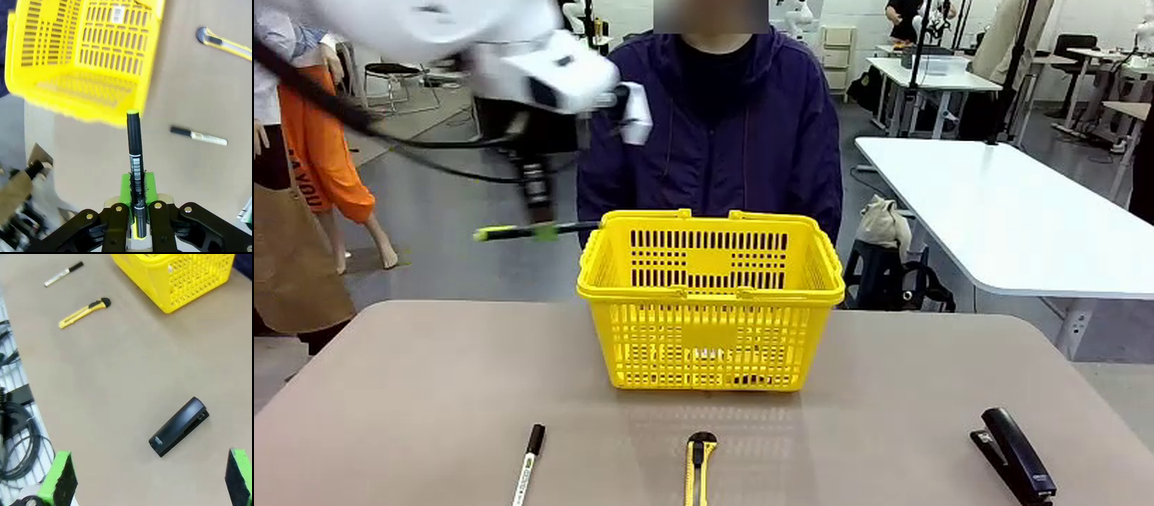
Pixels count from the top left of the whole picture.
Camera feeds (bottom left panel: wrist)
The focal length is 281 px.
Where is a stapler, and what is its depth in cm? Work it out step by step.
Pixel: (179, 426)
Edges: (153, 449), (203, 404)
Size in pixels = sqrt((203 - 153)**2 + (449 - 404)**2) = 67 px
Actual size ~ 11.3 cm
Depth = focal length * actual size / size in pixels = 281 * 11.3 / 67 = 47.4 cm
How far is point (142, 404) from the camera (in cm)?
54.5
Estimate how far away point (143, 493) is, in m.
0.456
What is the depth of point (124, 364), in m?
0.600
